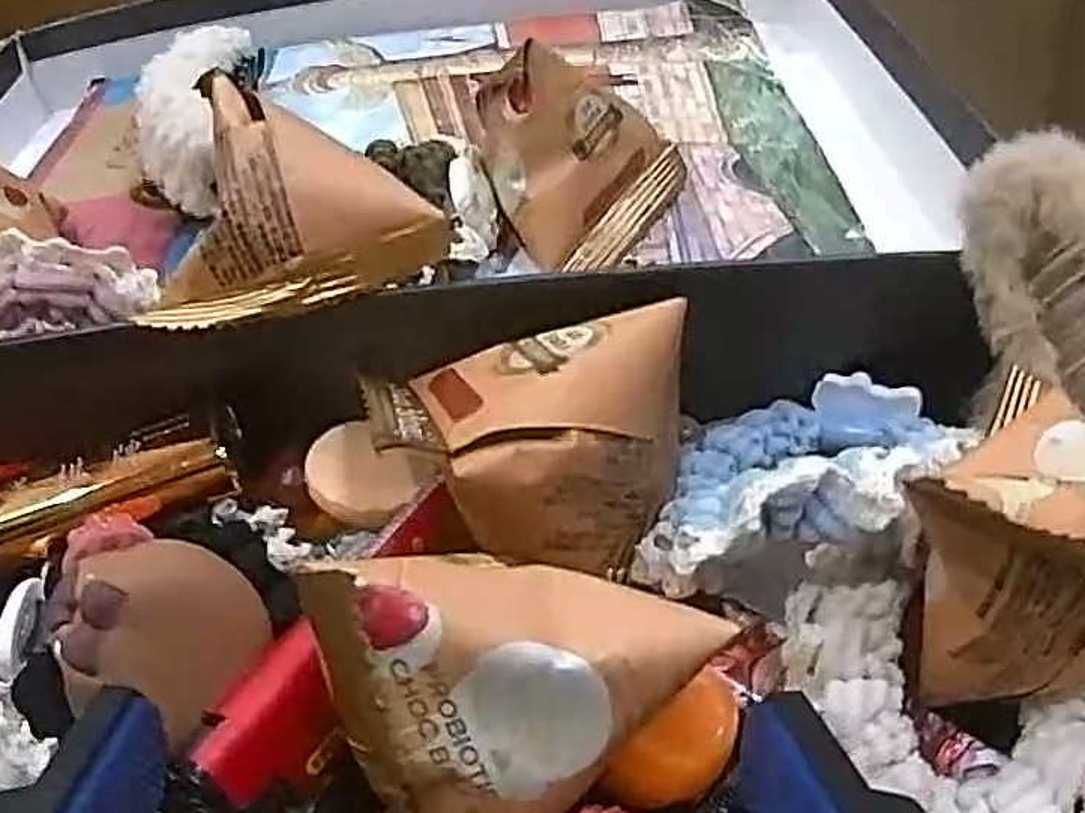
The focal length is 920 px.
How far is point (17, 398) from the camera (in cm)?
17.8
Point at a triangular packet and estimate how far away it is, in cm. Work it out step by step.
Pixel: (497, 701)
Edges: (360, 561), (599, 773)
Size in pixels = √((599 - 360)² + (773 - 561)²) = 319 px
Real size ≈ 4.0 cm
Depth = focal length × real size / size in pixels = 920 × 4.0 / 319 = 11.5 cm
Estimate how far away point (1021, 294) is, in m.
0.13
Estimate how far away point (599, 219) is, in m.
0.21
